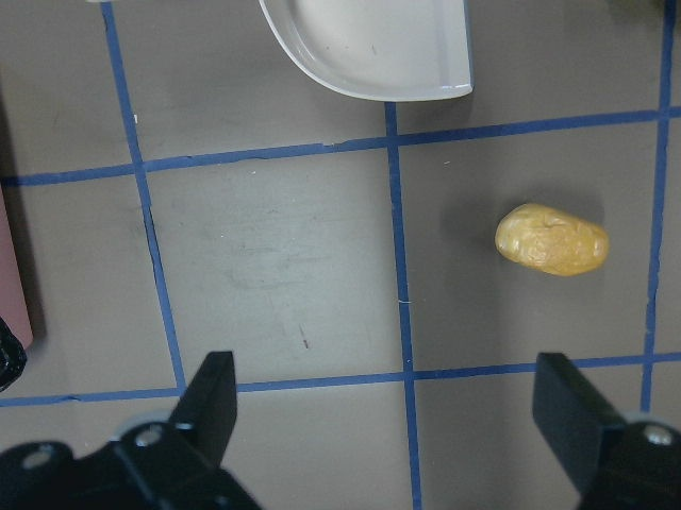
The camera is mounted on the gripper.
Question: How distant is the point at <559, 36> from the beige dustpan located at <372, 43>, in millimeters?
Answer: 164 mm

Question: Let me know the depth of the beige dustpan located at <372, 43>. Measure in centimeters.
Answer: 43.1 cm

